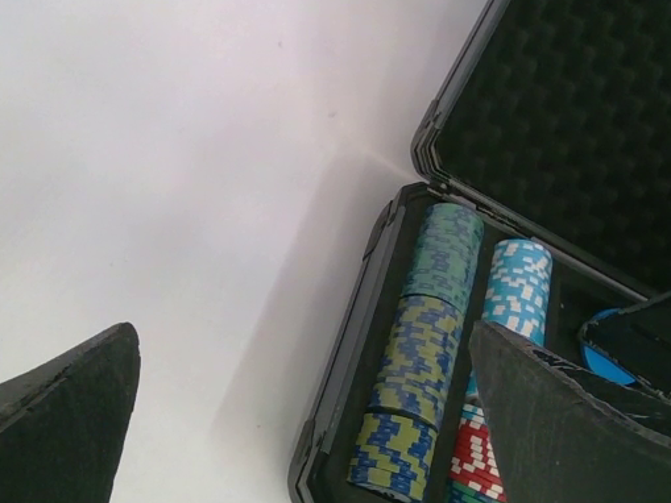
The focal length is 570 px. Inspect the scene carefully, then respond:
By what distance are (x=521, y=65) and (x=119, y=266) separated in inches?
11.21

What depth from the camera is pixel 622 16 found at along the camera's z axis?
38.2 centimetres

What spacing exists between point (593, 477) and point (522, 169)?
329 millimetres

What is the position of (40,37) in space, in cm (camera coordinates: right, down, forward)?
(-19.2, -13.9, 36.2)

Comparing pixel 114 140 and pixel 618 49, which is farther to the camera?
pixel 618 49

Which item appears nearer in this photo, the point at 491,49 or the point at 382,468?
the point at 382,468

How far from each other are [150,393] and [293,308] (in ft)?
0.321

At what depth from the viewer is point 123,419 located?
0.133 meters

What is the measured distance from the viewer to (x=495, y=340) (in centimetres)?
13.3

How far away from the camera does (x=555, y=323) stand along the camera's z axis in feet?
1.170

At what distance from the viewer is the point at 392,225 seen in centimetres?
34.3

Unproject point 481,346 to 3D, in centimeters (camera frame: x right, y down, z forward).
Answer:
(3.6, 2.4, 14.2)

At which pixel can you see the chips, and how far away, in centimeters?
(429, 333), 29.7 centimeters

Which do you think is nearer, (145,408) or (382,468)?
(382,468)

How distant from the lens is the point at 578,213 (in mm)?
401

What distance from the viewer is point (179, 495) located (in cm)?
27.5

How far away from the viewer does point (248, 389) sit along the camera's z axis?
0.313m

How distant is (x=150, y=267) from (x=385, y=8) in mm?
333
